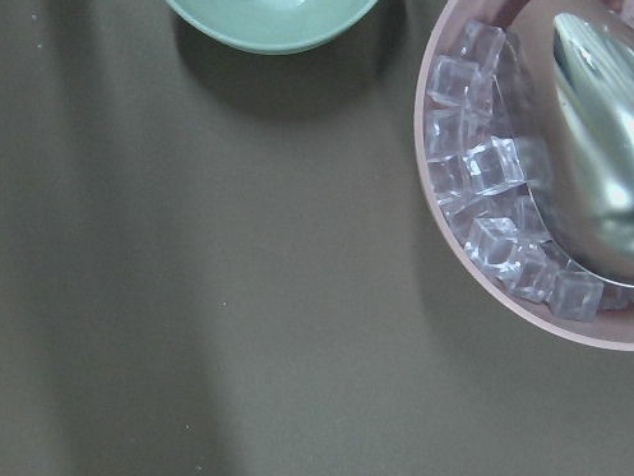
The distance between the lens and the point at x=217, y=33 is 298 millimetres.
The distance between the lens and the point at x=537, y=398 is 351 millimetres.
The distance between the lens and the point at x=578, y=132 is 272 millimetres.
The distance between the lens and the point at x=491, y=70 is 300 millimetres.
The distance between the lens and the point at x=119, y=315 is 345 millimetres.
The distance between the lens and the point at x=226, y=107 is 348 millimetres.
